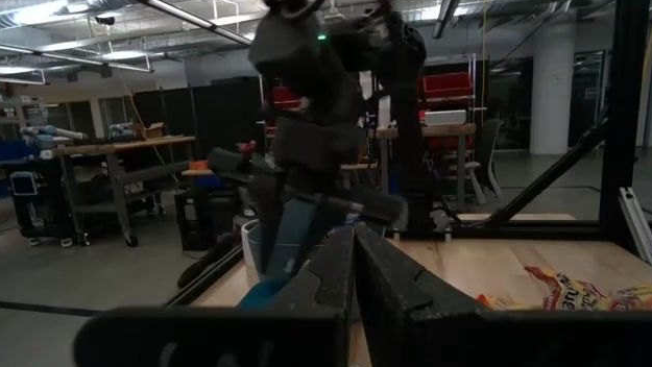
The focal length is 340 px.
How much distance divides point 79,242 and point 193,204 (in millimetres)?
1333

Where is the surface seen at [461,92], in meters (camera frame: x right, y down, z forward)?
(1.183, -0.795, 2.936)

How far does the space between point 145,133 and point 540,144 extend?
14.886ft

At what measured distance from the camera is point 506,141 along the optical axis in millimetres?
4219

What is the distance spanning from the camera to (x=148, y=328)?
35 millimetres

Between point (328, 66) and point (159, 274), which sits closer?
point (328, 66)

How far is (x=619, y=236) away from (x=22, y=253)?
408.6 centimetres

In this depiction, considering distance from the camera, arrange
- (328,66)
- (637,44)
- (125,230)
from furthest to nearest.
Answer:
(125,230) > (637,44) > (328,66)

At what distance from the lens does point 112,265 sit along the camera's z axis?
262.0cm

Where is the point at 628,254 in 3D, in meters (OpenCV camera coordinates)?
(0.492, 0.116, 0.541)

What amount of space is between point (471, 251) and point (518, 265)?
3.32 inches

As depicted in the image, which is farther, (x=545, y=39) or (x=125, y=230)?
(x=545, y=39)

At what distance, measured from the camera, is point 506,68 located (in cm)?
410.4

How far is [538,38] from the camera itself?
4015 mm

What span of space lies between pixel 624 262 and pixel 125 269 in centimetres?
287.9

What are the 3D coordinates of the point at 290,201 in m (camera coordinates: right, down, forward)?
(-0.031, 0.016, 0.298)

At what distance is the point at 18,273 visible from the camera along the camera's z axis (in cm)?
258.7

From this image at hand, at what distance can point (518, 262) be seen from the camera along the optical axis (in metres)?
0.560

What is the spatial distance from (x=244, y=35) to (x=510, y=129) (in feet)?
11.994

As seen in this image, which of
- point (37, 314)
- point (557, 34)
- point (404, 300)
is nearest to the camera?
point (404, 300)

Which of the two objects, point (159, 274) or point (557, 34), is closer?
point (159, 274)

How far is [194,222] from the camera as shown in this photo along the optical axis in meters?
2.710

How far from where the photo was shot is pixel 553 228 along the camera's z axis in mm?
621
